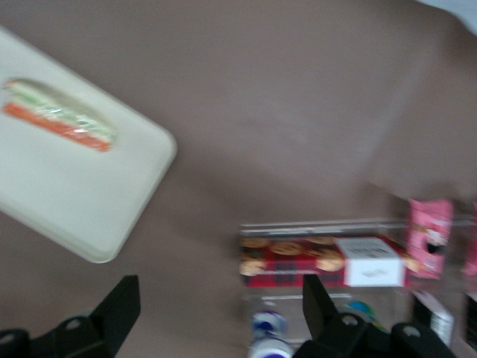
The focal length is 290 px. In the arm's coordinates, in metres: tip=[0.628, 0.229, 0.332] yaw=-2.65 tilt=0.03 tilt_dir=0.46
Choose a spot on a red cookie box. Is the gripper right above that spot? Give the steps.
Red cookie box: at (298, 263)
Where the gripper would land: (243, 185)
Offset right in the picture ≈ 0.076 m
Offset up in the picture ≈ -0.092 m
Picture right, in the arm's axes = (cos(yaw), sin(yaw)) = (cos(-2.65), sin(-2.65)) = (-0.882, -0.472)
Picture up, in the arm's axes = (-sin(yaw), cos(yaw)) = (0.472, -0.882)
Move = offset right × picture right + offset up × picture up = 0.076 × (-0.882, -0.472) + (-0.092) × (0.472, -0.882) = (-0.110, 0.045) m
Goal = tip + move = (0.628, 0.229) + (-0.110, 0.045) = (0.518, 0.274) m
Length of the move = √((-0.110)² + 0.045²) = 0.119 m
Lined up (within 0.02 m)? 0.119 ≥ 0.02, so no
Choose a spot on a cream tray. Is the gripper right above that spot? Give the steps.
Cream tray: at (67, 193)
Where the gripper would land: (243, 185)
Offset right in the picture ≈ -0.305 m
Offset up in the picture ≈ -0.007 m
Picture right, in the arm's axes = (cos(yaw), sin(yaw)) = (cos(-2.65), sin(-2.65)) = (-0.882, -0.472)
Picture up, in the arm's axes = (-sin(yaw), cos(yaw)) = (0.472, -0.882)
Move = offset right × picture right + offset up × picture up = -0.305 × (-0.882, -0.472) + (-0.007) × (0.472, -0.882) = (0.266, 0.150) m
Goal = tip + move = (0.628, 0.229) + (0.266, 0.150) = (0.894, 0.379) m
Length of the move = √(0.266² + 0.150²) = 0.305 m
Lined up (within 0.02 m)? 0.305 ≥ 0.02, so no
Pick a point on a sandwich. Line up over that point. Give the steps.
Sandwich: at (61, 118)
Where the gripper would land: (243, 185)
Offset right in the picture ≈ -0.293 m
Offset up in the picture ≈ 0.120 m
Picture right, in the arm's axes = (cos(yaw), sin(yaw)) = (cos(-2.65), sin(-2.65)) = (-0.882, -0.472)
Picture up, in the arm's axes = (-sin(yaw), cos(yaw)) = (0.472, -0.882)
Move = offset right × picture right + offset up × picture up = -0.293 × (-0.882, -0.472) + 0.120 × (0.472, -0.882) = (0.315, 0.032) m
Goal = tip + move = (0.628, 0.229) + (0.315, 0.032) = (0.943, 0.261) m
Length of the move = √(0.315² + 0.032²) = 0.317 m
Lined up before moving (within 0.02 m)? 0.317 ≥ 0.02, so no
